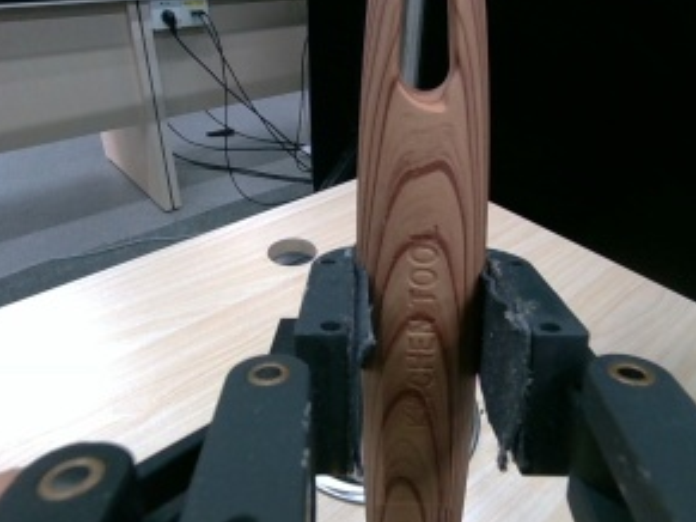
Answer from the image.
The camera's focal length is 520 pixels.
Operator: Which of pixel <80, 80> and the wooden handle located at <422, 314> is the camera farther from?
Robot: pixel <80, 80>
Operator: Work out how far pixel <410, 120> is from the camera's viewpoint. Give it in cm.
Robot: 8.8 centimeters
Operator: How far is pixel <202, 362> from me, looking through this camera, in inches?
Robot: 16.0 inches
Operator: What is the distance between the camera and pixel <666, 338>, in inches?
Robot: 17.9 inches
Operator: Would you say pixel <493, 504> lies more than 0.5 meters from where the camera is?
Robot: no
